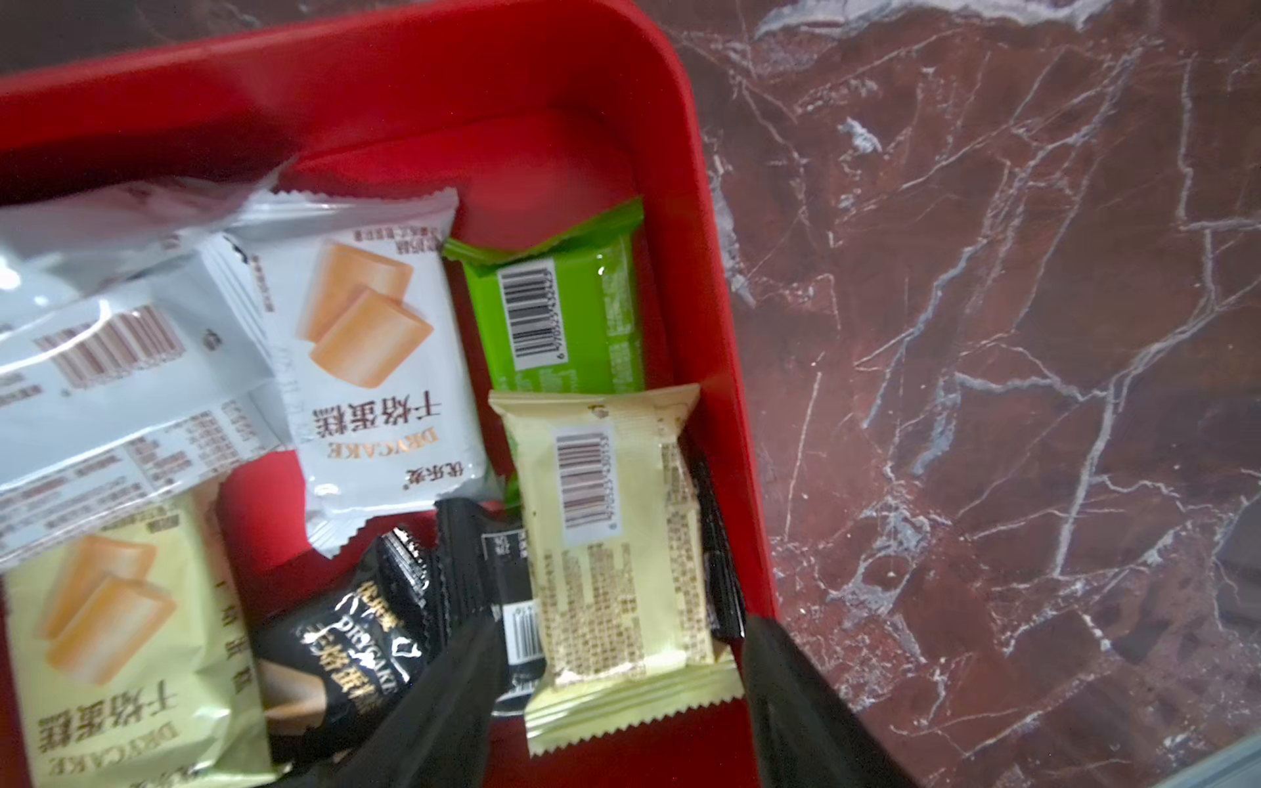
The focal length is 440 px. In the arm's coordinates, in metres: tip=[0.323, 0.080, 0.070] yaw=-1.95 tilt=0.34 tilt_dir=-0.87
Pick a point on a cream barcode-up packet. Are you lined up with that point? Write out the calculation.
Cream barcode-up packet: pixel (613, 532)
Spot straight below the gripper: (614, 606)
Gap right in the image ≈ 0.000 m
Gap up in the image ≈ 0.016 m
Image right, in the arm's axes = (cos(yaw), sin(yaw)) = (cos(-1.95), sin(-1.95)) = (-0.370, -0.929)
Image up, in the arm's axes = (-sin(yaw), cos(yaw)) = (0.929, -0.370)
Move = gap right × image right + gap up × image up = 0.000 × (-0.370, -0.929) + 0.016 × (0.929, -0.370) = (0.015, -0.006) m
Goal = tip + move = (0.323, 0.080) + (0.015, -0.006) = (0.338, 0.074) m
Distance to move = √(0.015² + (-0.006)²) = 0.016 m
Lined up (within 0.02 m)? 0.016 < 0.02, so yes
